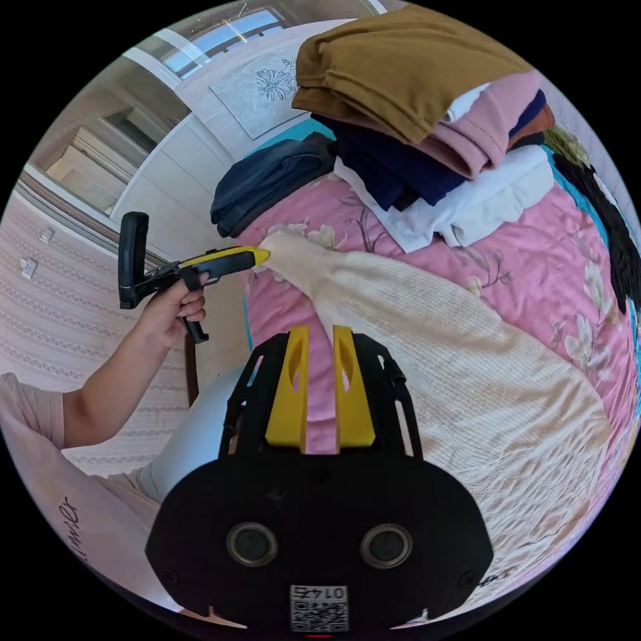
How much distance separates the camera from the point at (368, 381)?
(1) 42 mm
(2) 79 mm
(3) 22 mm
(2) 79 mm
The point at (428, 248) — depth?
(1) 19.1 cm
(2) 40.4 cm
(1) 19.1 cm
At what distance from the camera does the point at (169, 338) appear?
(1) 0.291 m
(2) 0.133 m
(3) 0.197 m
(3) 0.197 m
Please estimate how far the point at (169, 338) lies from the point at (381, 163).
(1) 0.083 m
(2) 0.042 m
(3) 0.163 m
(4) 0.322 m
(4) 0.322 m
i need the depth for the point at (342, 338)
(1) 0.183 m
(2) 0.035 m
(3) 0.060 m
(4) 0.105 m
(4) 0.105 m
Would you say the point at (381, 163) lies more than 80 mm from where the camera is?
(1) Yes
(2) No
(1) Yes
